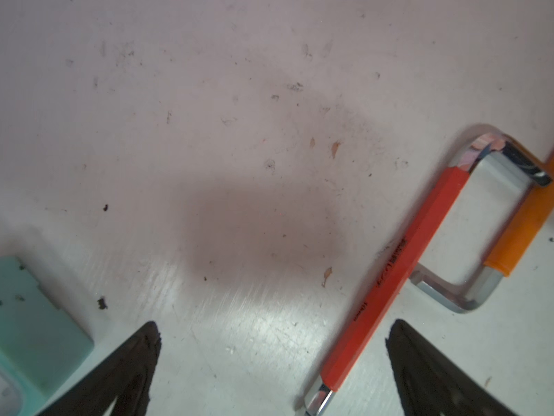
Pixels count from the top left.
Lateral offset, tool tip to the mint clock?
10.1 cm to the left or so.
